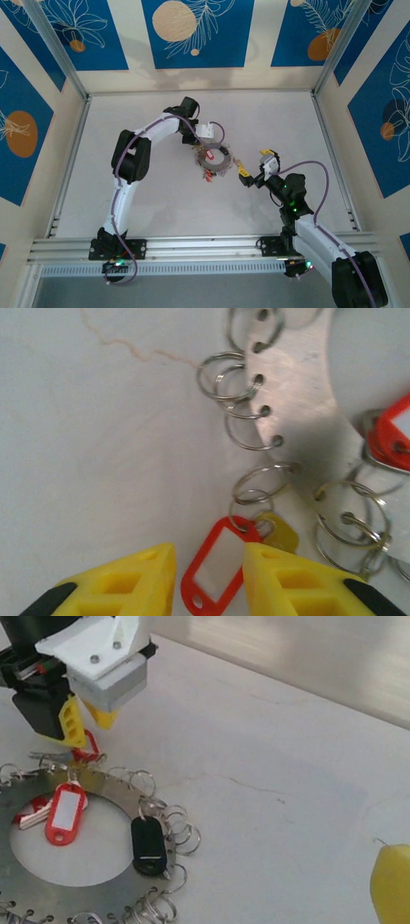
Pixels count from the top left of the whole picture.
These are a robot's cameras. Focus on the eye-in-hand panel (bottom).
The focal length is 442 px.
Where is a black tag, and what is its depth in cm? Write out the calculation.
Position in the image: (148, 845)
Edge pixels: (133, 847), (165, 846)
Size in pixels = √((165 − 133)² + (847 − 846)²) = 32 px
Real size ≈ 2.2 cm
Distance from the camera = focal length × real size / size in pixels = 442 × 2.2 / 32 = 30.4 cm
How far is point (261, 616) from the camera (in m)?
0.60
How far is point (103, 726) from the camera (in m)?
0.39
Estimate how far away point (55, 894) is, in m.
0.26
